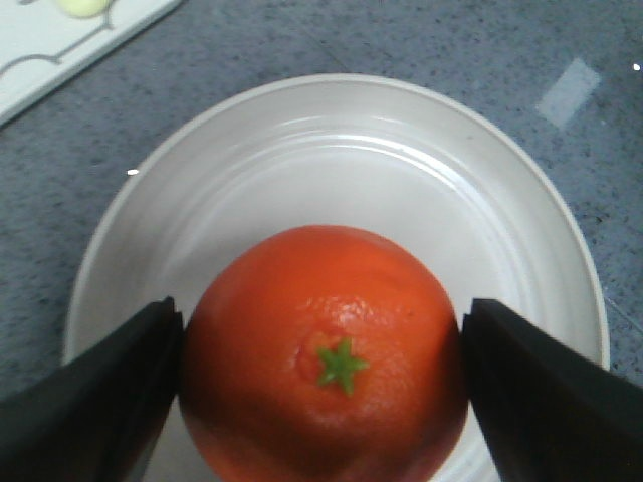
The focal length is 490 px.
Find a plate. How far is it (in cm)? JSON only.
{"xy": [383, 156], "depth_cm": 22.2}
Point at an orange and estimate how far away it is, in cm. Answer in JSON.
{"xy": [323, 374], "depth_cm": 9.2}
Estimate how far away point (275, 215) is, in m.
0.210
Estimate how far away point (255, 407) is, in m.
0.094
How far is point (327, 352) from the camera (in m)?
0.094
